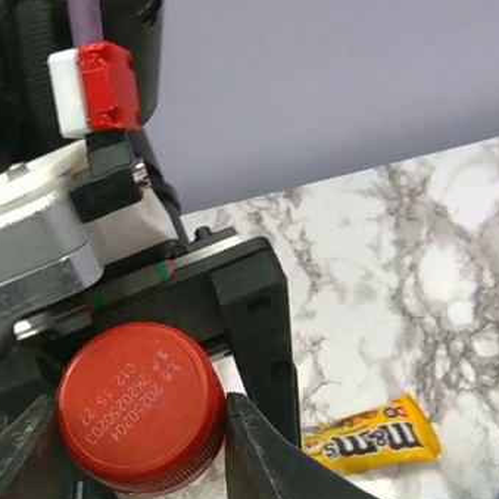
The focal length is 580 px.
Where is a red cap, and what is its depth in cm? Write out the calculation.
Location: (140, 398)
Opposite edges: (142, 323), (142, 492)
Span in pixels = 492 - 323 = 169 px
Real span ≈ 3.9 cm
Distance = focal length * real span / span in pixels = 580 * 3.9 / 169 = 13.4 cm
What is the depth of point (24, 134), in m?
0.230
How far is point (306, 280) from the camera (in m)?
0.634
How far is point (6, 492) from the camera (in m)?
0.093
